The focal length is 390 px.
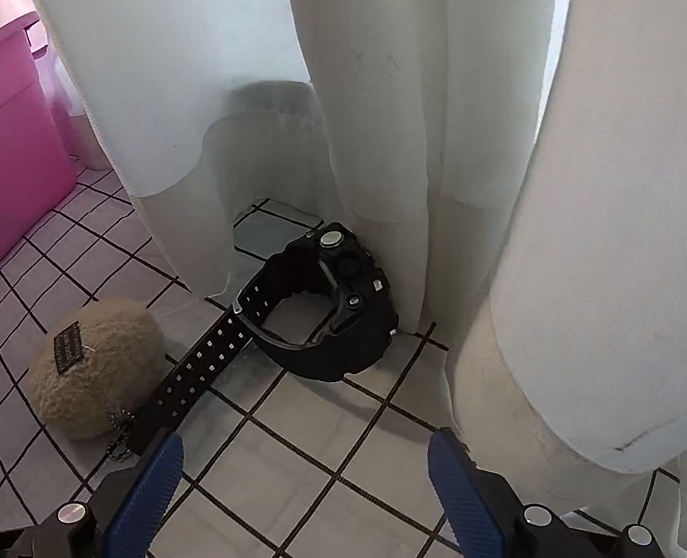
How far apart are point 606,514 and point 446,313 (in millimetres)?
123

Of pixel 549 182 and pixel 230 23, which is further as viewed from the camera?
pixel 230 23

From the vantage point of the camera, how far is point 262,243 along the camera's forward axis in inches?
9.15

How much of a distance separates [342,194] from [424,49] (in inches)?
2.63

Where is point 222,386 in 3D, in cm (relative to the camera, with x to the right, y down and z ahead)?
(-5.6, 4.9, 16.9)

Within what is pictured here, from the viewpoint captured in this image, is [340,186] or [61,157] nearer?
[340,186]

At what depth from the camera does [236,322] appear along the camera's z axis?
0.572 ft

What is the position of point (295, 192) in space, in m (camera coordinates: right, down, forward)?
(-0.030, -0.056, 0.246)

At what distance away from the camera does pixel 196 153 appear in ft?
0.558

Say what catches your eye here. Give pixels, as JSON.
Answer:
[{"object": "black wristwatch", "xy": [336, 316]}]

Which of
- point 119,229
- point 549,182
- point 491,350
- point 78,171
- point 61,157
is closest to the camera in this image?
point 549,182

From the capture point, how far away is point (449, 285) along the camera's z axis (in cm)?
16.5

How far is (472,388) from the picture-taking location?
4.96 inches

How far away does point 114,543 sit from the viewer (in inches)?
2.16

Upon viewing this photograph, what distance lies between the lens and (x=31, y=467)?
137 millimetres

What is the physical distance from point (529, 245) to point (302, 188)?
0.587ft

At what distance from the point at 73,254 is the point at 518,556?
1.023 ft

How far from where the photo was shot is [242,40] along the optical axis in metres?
0.183
